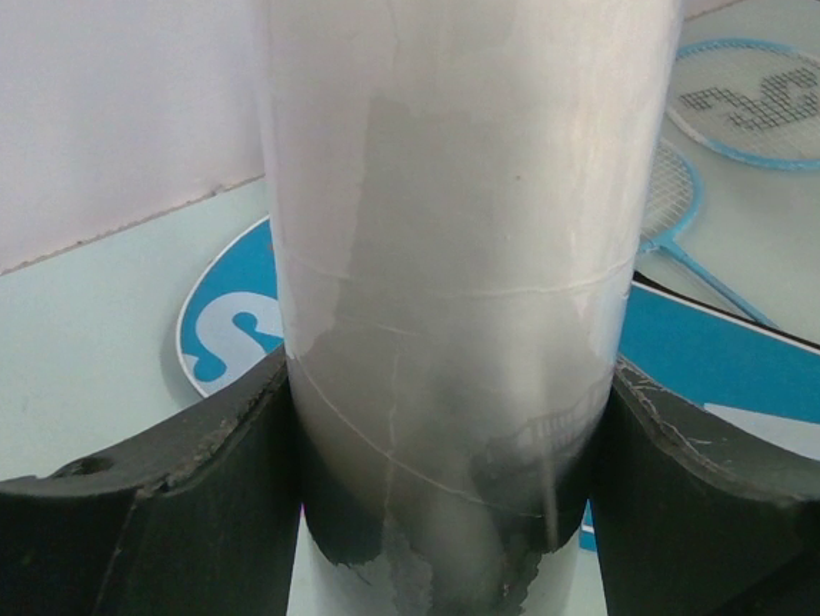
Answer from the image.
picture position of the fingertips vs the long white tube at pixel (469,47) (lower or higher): lower
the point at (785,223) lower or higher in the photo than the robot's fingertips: higher
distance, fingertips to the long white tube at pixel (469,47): 91 mm
